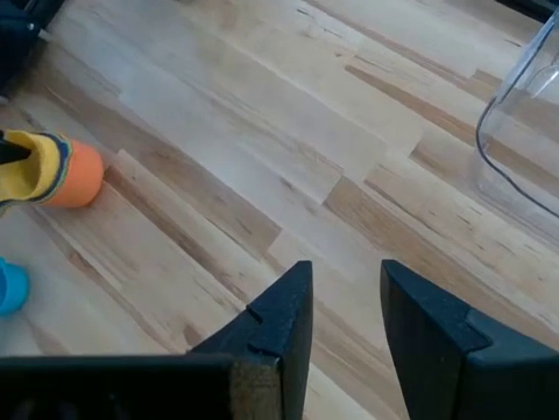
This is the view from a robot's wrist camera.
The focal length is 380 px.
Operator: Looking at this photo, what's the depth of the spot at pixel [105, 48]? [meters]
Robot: 0.514
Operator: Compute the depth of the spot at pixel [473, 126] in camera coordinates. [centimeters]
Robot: 35.5
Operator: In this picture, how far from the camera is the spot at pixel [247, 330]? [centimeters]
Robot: 6.6
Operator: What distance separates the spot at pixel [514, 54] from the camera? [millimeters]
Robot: 351
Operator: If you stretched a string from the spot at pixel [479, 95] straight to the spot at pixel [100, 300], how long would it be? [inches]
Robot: 18.6
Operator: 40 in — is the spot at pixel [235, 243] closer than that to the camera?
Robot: yes
